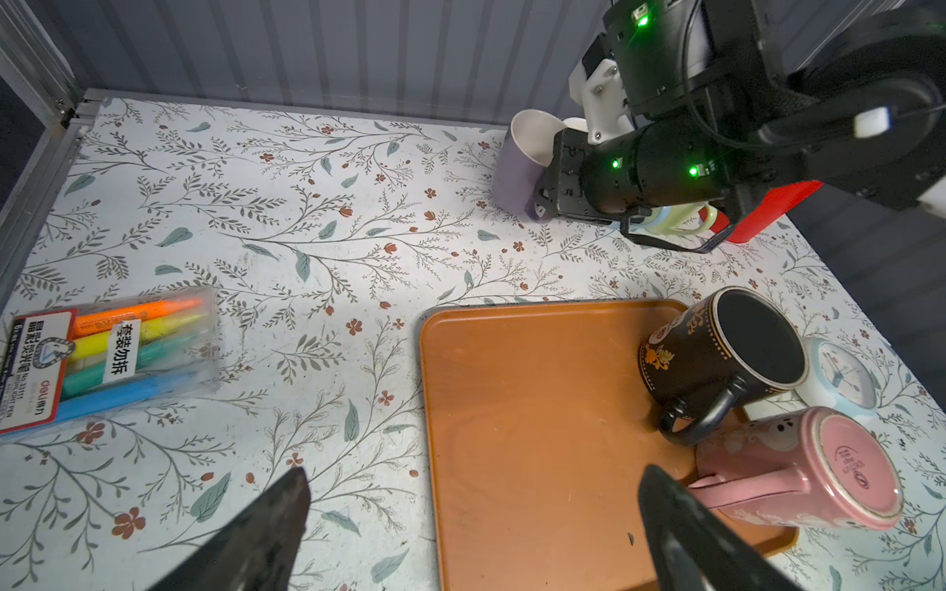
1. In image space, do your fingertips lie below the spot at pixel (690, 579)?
no
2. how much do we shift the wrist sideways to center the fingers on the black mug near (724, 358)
right by 9.2 inches
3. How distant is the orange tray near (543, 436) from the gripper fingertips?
approximately 10.5 inches
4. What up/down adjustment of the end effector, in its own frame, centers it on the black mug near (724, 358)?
down by 3.8 inches
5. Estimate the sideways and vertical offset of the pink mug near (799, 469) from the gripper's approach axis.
right by 10.5 inches, then down by 5.9 inches
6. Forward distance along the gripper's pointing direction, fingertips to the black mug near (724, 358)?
approximately 7.3 inches
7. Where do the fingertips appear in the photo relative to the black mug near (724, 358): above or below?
below
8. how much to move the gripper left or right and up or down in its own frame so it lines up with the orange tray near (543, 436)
right by 2.9 inches, then down by 7.2 inches
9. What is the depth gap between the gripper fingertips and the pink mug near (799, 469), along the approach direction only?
approximately 4.6 inches
